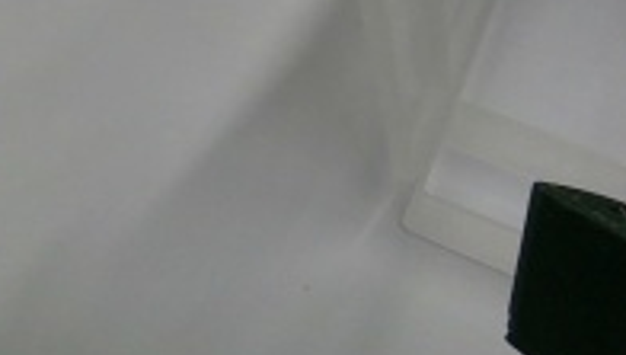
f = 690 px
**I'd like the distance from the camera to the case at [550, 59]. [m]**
0.29 m.

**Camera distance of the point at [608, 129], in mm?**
269 mm.

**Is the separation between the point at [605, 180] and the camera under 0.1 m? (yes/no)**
No.

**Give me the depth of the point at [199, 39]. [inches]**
10 in.

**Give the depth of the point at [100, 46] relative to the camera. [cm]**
25 cm.

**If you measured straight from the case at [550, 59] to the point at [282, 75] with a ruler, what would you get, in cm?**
11 cm.

